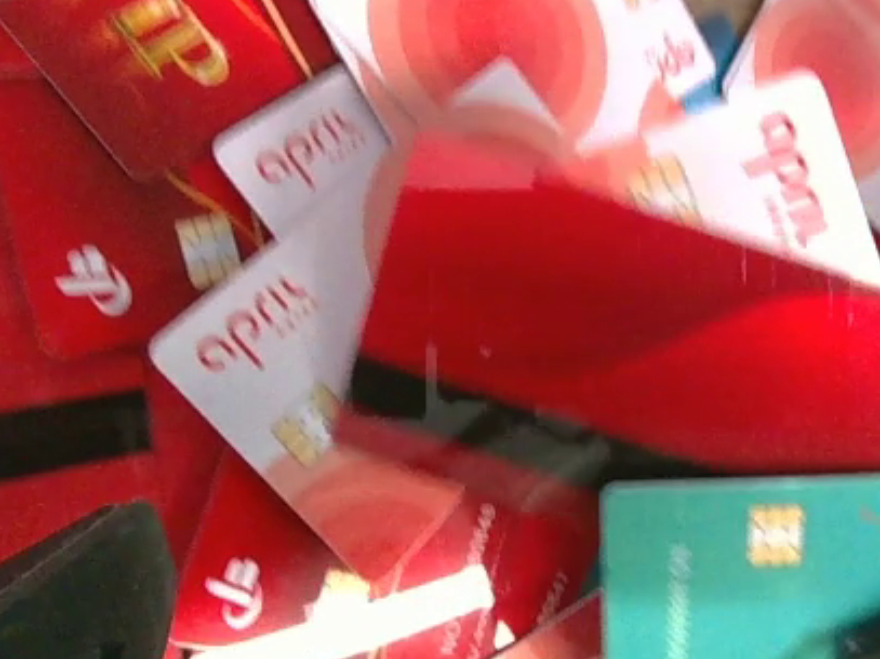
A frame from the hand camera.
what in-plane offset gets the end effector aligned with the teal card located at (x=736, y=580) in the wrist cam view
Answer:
The offset is 2.8 centimeters to the right and 3.5 centimeters down.
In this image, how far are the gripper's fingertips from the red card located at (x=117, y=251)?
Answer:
roughly 8.8 centimeters
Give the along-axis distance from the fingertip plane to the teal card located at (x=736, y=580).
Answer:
Roughly 2.9 centimeters.
